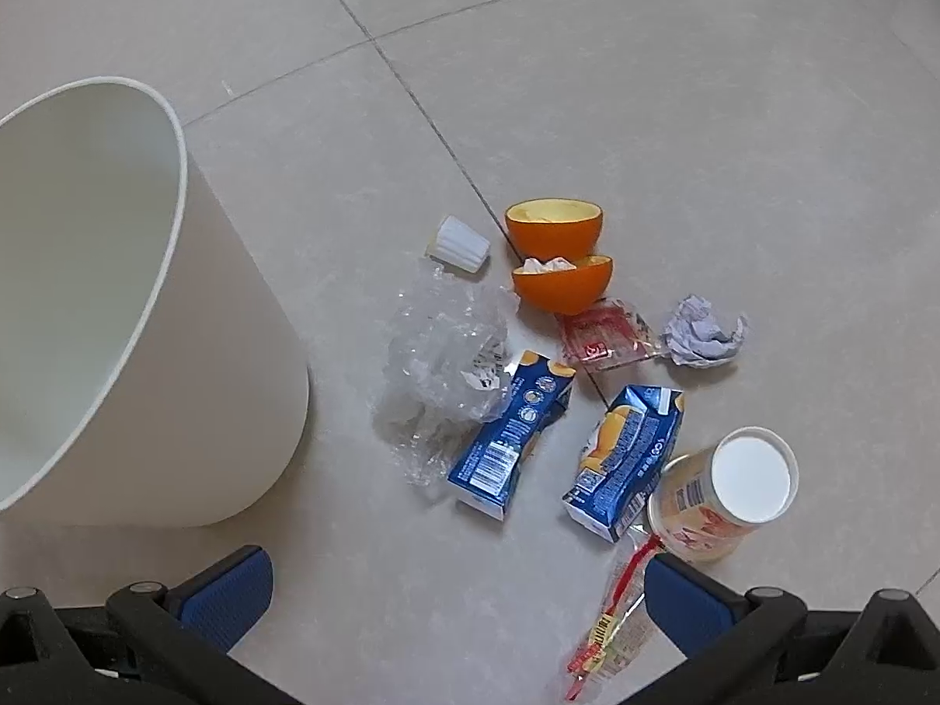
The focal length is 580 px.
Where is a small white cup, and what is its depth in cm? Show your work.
Pixel: (457, 245)
Opposite edges: (435, 233), (487, 262)
Span in the image = √((487 - 435)² + (262 - 233)²) = 60 px
Real span ≈ 4.9 cm
Distance from the camera = focal length × real span / span in the image = 580 × 4.9 / 60 = 47.4 cm
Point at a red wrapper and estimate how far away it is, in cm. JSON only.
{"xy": [600, 339], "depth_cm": 42.6}
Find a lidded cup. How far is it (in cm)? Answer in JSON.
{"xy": [728, 495], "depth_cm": 29.8}
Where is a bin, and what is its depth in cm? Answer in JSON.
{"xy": [231, 385], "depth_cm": 28.8}
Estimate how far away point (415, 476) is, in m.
0.433
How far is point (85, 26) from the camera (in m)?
0.633
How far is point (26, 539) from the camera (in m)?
0.441
